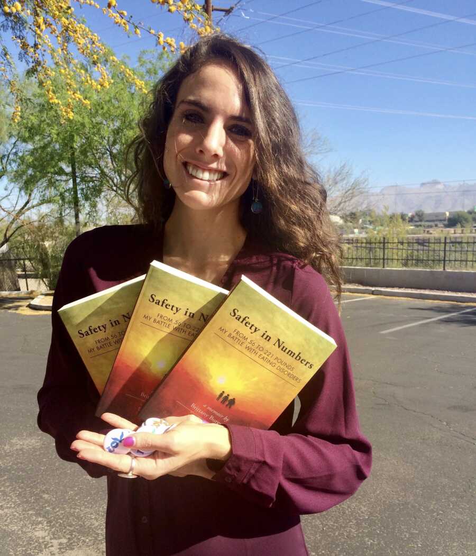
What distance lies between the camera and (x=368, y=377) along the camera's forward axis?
230 inches

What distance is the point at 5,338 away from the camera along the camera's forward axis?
8727mm

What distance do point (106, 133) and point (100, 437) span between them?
13431 mm

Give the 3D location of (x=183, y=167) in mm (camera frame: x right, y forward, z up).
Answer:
(-130, 1150, 262)

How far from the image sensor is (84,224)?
50.7ft

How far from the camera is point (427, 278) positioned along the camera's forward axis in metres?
15.0

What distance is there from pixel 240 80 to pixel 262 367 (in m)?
0.67

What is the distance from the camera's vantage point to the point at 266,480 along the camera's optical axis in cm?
93

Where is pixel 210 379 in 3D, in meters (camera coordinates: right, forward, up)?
(-0.05, 0.93, -0.19)

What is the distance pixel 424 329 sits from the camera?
893 cm

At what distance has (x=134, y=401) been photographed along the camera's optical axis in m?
1.00

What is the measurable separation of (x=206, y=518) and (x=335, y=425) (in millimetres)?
357

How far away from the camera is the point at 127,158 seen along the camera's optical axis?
1.61m

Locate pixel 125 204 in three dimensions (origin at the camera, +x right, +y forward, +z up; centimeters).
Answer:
(-318, 1368, 208)

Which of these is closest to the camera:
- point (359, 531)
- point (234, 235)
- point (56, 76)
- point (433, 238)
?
point (234, 235)

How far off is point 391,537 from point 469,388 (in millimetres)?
3096

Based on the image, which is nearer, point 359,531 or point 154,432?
point 154,432

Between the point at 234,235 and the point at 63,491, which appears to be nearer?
the point at 234,235

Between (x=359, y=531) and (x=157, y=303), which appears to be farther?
(x=359, y=531)

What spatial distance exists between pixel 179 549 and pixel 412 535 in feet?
7.47

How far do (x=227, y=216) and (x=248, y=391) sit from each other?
48cm

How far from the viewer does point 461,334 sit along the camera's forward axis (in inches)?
332

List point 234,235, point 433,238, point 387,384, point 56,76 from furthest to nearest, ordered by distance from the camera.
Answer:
point 433,238 → point 56,76 → point 387,384 → point 234,235
